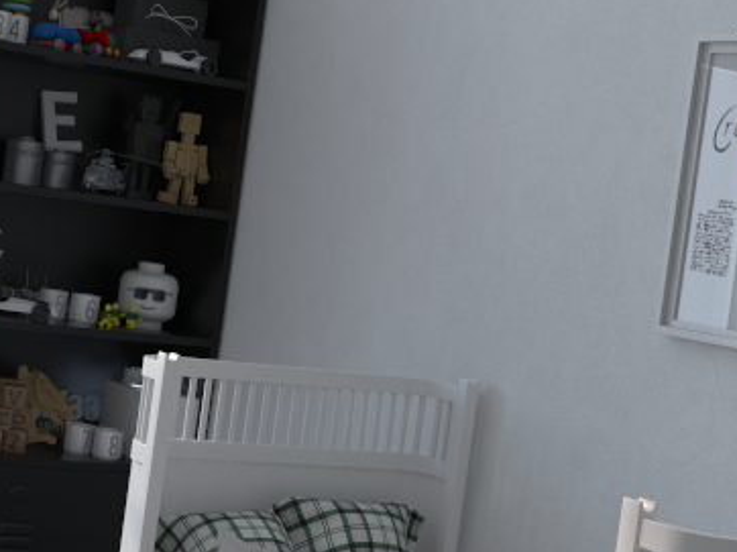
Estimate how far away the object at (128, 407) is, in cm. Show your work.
Edges: (101, 409), (186, 359)
Real size ≈ 23.7 cm
Apparent size = √((186 - 101)² + (409 - 359)²) = 99 px
Focal length ≈ 1810 px
Depth = focal length × real size / apparent size = 1810 × 23.7 / 99 = 433.3 cm
